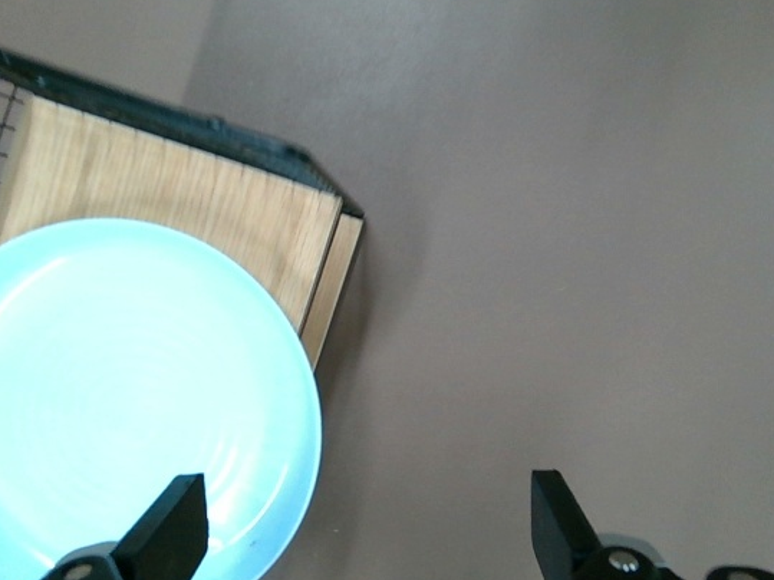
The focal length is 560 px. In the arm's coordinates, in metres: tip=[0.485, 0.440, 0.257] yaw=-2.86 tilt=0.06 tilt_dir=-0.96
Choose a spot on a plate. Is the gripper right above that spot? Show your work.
Plate: at (102, 408)
Going straight down, the gripper lands at: (394, 337)
Offset right in the picture ≈ -0.129 m
Offset up in the picture ≈ -0.003 m
Picture right, in the arm's axes = (cos(yaw), sin(yaw)) = (cos(-2.86), sin(-2.86)) = (-0.961, -0.278)
Picture up, in the arm's axes = (-sin(yaw), cos(yaw)) = (0.278, -0.961)
Move = offset right * picture right + offset up * picture up = -0.129 * (-0.961, -0.278) + (-0.003) * (0.278, -0.961) = (0.123, 0.039) m
Target = tip + move = (0.485, 0.440) + (0.123, 0.039) = (0.608, 0.479) m
Distance to move = sqrt(0.123^2 + 0.039^2) = 0.129 m
Lined up (within 0.02 m)? 0.129 >= 0.02, so no
